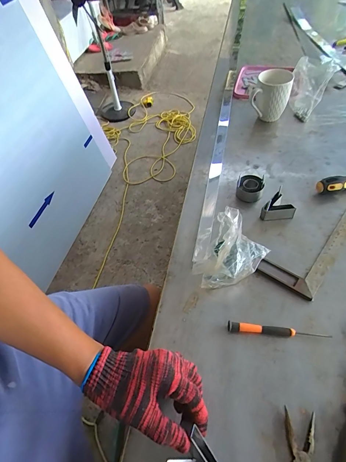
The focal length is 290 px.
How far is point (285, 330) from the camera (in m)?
0.426
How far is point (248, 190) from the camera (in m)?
0.585
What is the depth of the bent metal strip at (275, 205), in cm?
56.5
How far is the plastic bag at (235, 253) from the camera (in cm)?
48.5
